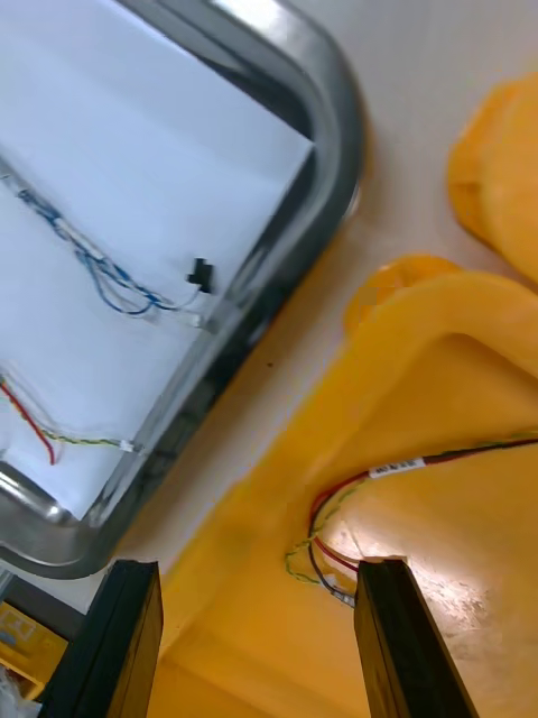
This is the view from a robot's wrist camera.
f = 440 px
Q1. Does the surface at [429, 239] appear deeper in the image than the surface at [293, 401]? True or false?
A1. False.

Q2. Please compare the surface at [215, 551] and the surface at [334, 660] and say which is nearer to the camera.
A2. The surface at [215, 551].

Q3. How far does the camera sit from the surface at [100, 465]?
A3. 8.7 in.

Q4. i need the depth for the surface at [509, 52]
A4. 5.4 in.

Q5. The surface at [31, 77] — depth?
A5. 6.2 in.

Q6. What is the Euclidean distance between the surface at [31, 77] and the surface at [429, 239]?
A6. 6.1 in.

